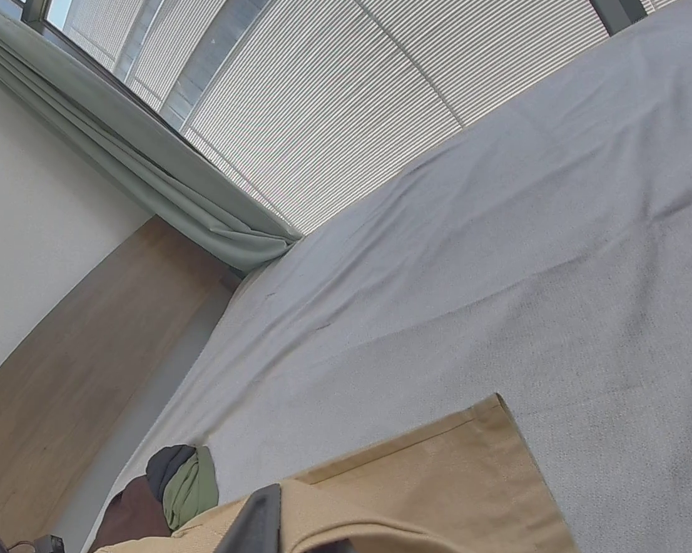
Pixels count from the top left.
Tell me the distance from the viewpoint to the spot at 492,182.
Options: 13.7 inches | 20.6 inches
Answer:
20.6 inches
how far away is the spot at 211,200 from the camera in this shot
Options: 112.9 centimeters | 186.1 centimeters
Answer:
112.9 centimeters
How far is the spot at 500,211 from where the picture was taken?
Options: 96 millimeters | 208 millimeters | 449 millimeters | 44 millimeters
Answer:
449 millimeters
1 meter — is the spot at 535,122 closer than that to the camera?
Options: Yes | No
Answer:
Yes
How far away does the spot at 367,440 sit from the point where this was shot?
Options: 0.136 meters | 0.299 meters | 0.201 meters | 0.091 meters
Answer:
0.299 meters
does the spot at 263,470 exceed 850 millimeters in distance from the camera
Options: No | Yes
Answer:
No
